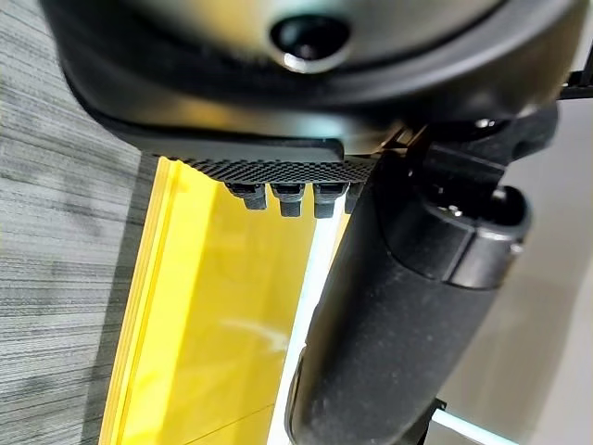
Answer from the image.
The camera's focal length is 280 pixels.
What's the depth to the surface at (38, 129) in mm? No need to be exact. ~489mm
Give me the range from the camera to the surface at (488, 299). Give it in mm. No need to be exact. ~62mm
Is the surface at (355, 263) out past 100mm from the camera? nope
